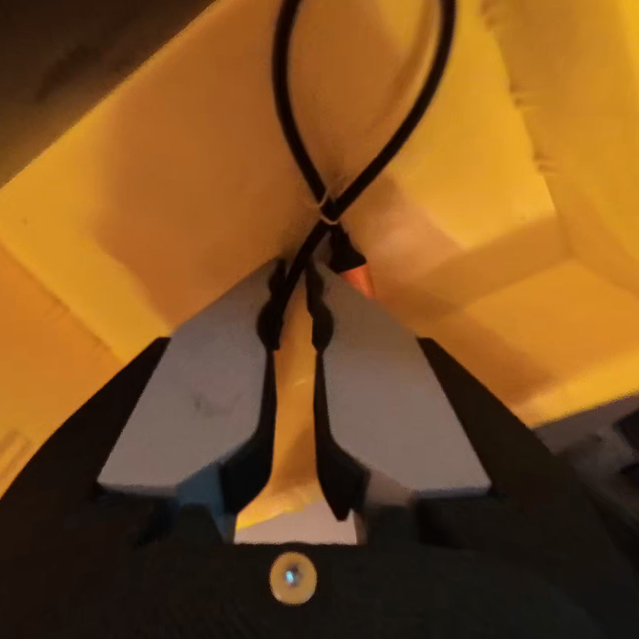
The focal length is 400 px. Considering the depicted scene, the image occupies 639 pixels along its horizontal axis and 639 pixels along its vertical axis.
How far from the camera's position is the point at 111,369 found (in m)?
0.174

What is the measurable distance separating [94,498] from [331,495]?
0.137 ft

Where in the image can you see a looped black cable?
(278,45)

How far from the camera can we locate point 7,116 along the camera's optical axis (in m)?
0.089

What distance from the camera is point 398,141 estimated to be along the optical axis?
0.127 meters

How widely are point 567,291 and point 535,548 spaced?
0.105 meters

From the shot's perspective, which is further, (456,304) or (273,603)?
(456,304)

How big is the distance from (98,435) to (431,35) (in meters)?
0.136

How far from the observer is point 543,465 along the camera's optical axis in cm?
7.1

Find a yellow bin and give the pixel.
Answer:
[131,184]

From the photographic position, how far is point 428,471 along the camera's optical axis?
6.9 cm

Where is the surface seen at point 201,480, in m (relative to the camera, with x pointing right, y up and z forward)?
(-0.020, -0.026, 0.066)

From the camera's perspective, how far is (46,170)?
13.4 cm

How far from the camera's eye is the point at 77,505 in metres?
0.061

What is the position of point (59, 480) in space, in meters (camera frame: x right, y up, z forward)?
(-0.042, -0.026, 0.064)

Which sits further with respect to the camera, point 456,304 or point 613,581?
point 456,304

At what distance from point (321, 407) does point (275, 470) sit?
0.299 feet

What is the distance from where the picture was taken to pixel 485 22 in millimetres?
113
